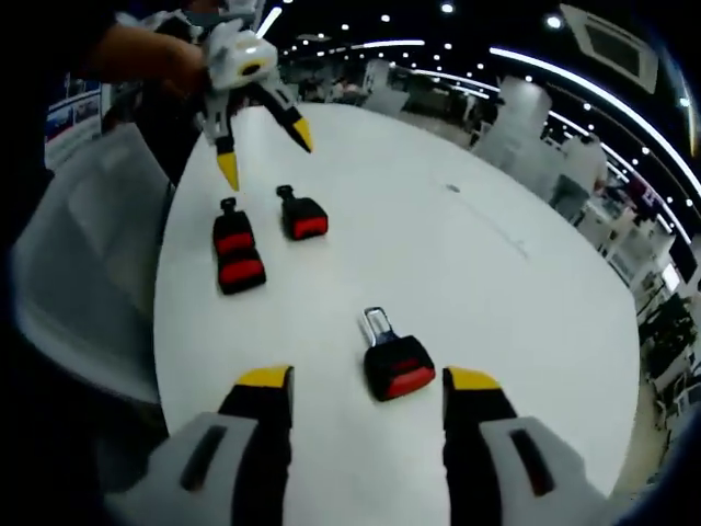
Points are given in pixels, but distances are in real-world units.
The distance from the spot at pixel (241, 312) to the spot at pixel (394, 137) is 36 inches.
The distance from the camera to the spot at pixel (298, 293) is 9 inches.
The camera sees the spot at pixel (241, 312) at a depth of 8 inches.
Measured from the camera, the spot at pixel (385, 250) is 12 inches away.
